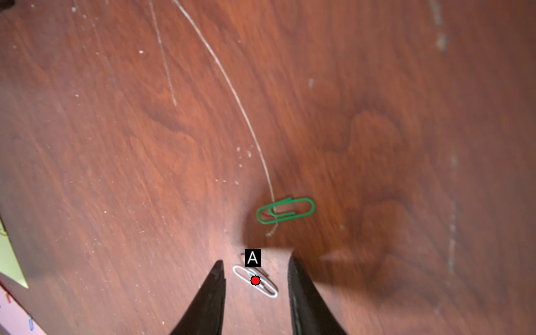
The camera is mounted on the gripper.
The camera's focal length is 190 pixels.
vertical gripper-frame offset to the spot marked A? 0.014 m down
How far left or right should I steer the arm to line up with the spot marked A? 0.003 m to the left
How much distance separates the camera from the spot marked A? 0.106 m
